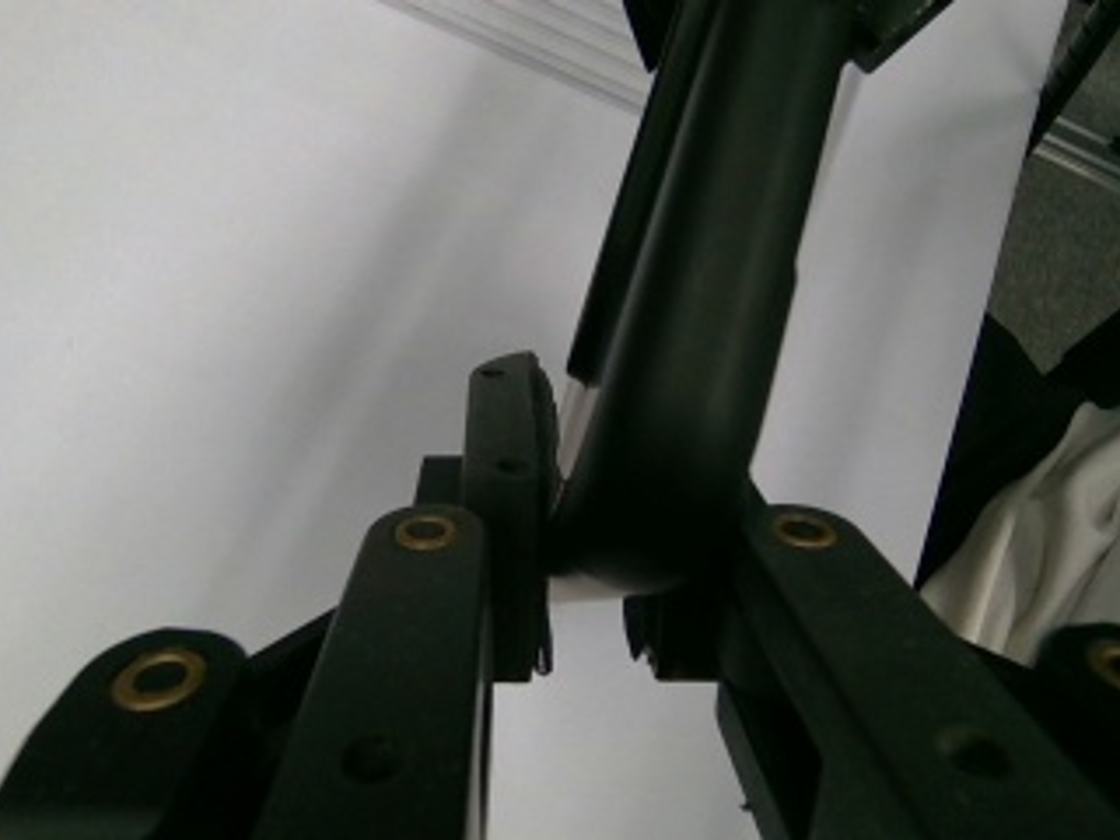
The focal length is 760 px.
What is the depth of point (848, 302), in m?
0.259
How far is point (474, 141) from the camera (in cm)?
25.9
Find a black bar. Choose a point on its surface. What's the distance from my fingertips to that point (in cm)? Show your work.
Where the fingertips would meet: at (590, 470), depth ≈ 11.4 cm
Black bar: at (652, 495), depth ≈ 7.6 cm
Ahead = object depth - fingertip depth = 7.6 - 11.4 = -3.8 cm
Right of the fingertips ≈ 0.3 cm
Down from the fingertips ≈ 0.0 cm
Distance = √(ahead² + right² + down²) = √((-3.8)² + 0.3² + 0.0²) = 3.8 cm
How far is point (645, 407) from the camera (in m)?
0.074
